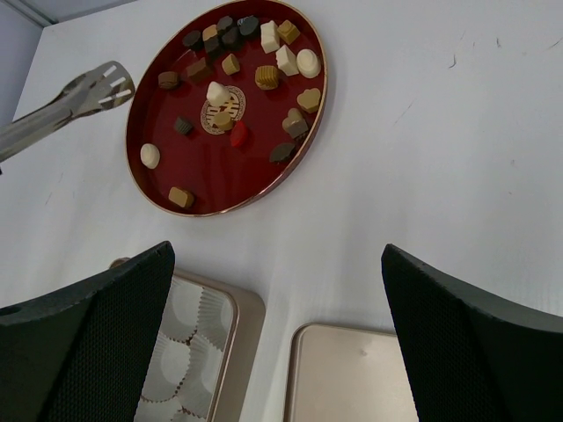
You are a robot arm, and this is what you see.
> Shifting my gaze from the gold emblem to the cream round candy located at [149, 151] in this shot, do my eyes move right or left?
Left.
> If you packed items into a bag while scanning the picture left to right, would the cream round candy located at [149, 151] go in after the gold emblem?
No.
